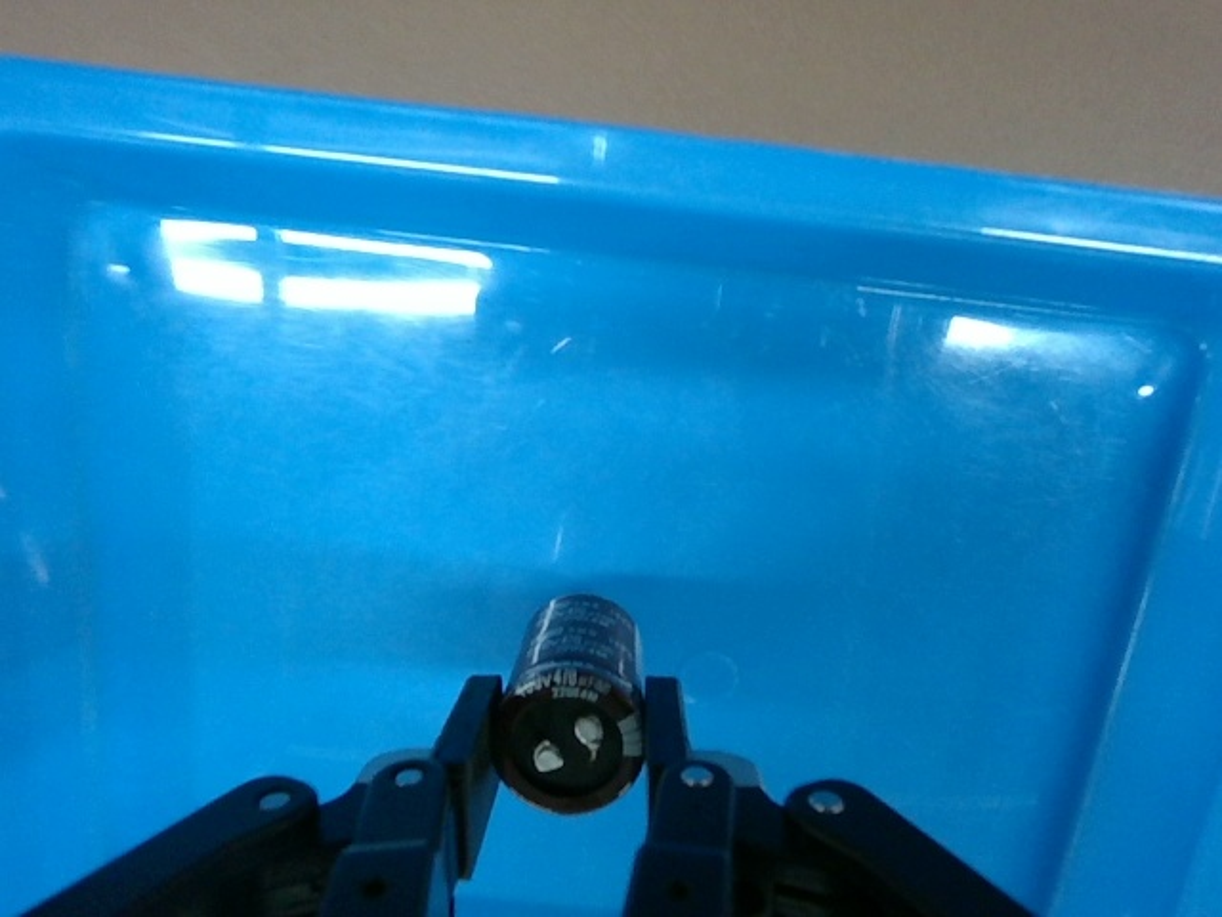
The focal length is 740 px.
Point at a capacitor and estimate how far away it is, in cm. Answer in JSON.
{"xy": [569, 753], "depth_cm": 14.0}
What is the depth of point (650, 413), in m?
0.188
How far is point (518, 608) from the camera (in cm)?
19.9
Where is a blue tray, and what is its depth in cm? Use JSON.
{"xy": [367, 381], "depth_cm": 18.6}
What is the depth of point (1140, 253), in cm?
15.5
